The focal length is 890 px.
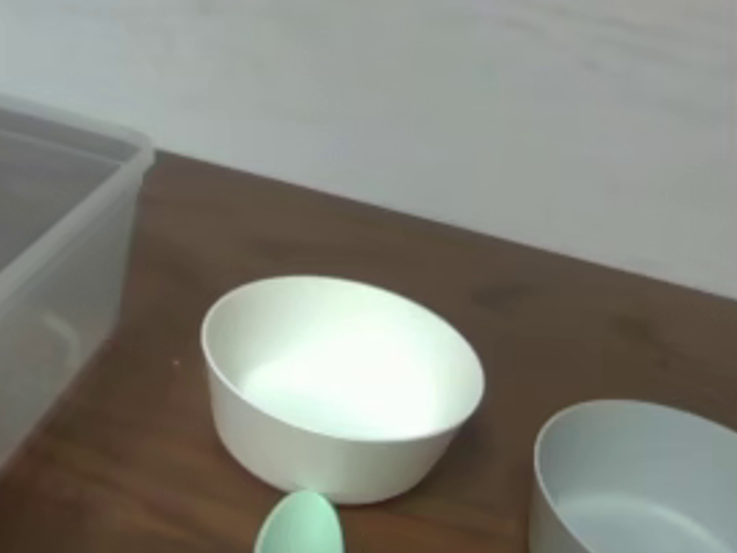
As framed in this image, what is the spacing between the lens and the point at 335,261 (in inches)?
20.99

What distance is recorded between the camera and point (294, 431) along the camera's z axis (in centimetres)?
32.6

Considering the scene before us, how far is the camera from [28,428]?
0.343 metres

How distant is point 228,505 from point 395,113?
0.310m

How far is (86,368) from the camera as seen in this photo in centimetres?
39.3

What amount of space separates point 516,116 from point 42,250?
349mm

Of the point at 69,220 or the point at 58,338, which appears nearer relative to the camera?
the point at 69,220

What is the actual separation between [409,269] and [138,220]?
166 millimetres

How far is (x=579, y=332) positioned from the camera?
0.514 metres

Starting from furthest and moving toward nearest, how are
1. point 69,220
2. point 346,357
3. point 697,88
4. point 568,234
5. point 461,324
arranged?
1. point 568,234
2. point 697,88
3. point 461,324
4. point 346,357
5. point 69,220

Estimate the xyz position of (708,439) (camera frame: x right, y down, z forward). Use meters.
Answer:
(0.138, 0.067, 0.374)

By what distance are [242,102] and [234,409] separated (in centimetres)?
30.4

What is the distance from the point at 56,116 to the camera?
39.4cm

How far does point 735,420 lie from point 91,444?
0.319 m

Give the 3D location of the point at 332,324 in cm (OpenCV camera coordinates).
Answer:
(-1.7, 2.2, 41.0)

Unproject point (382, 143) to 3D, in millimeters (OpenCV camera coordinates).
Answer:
(7, -86, 583)

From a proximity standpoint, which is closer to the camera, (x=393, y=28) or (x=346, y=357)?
(x=346, y=357)

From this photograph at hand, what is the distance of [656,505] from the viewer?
1.259 ft

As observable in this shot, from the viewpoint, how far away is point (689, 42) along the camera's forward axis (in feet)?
1.716

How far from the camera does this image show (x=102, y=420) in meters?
0.368

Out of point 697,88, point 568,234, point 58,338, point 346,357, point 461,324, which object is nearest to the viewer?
point 58,338

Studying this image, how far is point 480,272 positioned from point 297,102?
0.163m

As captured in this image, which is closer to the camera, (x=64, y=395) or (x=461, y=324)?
(x=64, y=395)
